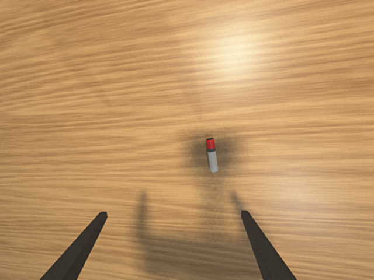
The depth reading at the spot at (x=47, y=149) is 30.1 cm.
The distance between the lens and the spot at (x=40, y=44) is 25.9 cm.
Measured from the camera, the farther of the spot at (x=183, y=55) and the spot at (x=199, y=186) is the spot at (x=199, y=186).
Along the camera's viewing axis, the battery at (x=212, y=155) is 23.8 cm out.
